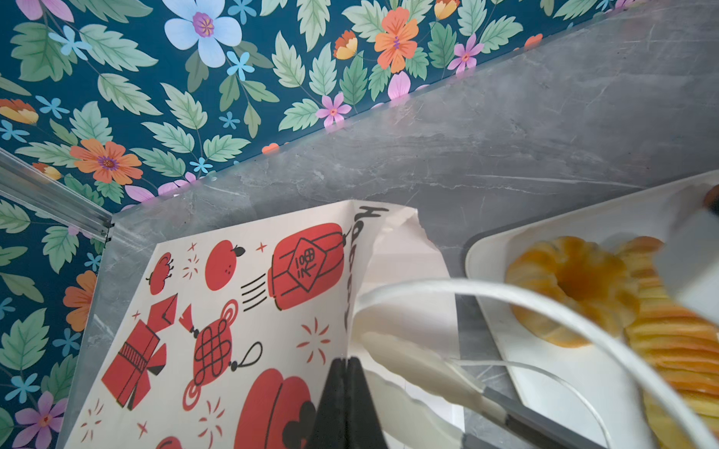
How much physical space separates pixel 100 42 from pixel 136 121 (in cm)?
9.8

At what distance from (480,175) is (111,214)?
0.64 meters

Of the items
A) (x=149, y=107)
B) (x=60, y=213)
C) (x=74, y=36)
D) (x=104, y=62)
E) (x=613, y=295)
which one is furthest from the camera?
(x=60, y=213)

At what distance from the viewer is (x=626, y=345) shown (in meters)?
0.24

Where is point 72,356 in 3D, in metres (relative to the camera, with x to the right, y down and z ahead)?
(-0.439, 0.188, 0.370)

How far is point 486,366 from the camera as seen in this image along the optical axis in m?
0.25

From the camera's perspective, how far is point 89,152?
37.7cm

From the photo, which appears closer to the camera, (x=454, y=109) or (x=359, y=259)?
(x=359, y=259)

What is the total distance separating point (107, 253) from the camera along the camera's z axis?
0.41m

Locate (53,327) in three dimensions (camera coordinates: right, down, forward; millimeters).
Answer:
(-456, 143, 360)

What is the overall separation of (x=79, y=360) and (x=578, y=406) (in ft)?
1.88

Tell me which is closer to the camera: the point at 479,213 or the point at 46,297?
the point at 479,213

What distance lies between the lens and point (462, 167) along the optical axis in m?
0.36

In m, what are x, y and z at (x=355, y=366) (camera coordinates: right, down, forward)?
(-0.002, 0.044, 0.086)

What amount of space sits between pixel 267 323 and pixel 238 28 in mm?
351

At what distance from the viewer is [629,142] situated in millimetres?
333

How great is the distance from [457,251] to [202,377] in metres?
0.27

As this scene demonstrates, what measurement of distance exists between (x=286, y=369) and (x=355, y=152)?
31.5 cm

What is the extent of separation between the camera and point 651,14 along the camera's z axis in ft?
1.42

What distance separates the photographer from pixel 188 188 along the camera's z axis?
449 mm

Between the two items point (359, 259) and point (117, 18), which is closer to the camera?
point (359, 259)

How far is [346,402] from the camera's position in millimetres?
72

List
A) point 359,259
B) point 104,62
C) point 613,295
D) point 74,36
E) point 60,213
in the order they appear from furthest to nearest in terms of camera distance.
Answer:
point 60,213, point 104,62, point 74,36, point 613,295, point 359,259
